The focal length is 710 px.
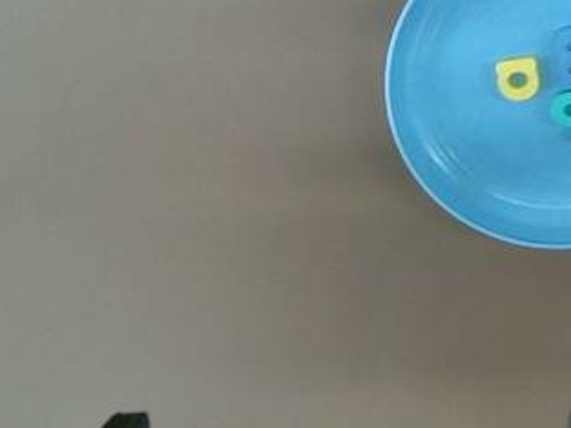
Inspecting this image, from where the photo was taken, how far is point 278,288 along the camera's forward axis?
52.5 centimetres

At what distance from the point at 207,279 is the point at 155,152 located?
0.103 m

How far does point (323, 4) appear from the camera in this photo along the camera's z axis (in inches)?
16.56

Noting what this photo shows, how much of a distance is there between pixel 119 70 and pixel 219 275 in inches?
6.37

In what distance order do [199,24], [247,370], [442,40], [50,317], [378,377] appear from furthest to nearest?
1. [50,317]
2. [247,370]
3. [378,377]
4. [199,24]
5. [442,40]

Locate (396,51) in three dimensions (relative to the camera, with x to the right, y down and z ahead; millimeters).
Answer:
(64, -93, 397)

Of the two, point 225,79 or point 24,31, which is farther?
point 24,31

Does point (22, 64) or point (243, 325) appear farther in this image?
point (243, 325)

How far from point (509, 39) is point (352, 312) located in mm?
226

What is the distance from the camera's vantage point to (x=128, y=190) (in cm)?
52.8

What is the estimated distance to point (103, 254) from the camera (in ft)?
1.846

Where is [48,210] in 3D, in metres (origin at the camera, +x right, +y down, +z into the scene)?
(-0.172, -0.004, 0.560)

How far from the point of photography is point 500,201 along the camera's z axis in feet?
1.401

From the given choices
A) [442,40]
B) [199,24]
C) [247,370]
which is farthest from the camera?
[247,370]

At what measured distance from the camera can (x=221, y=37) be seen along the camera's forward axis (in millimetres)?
452

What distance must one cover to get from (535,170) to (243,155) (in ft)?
0.633

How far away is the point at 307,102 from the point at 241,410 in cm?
27.0

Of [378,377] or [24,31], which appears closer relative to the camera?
[24,31]

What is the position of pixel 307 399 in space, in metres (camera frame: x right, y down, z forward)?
(0.019, 0.143, 0.564)

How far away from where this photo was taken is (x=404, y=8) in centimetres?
40.5

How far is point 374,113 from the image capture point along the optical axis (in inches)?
17.35

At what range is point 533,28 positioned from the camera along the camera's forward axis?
1.249 ft

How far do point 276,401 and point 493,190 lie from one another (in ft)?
0.837
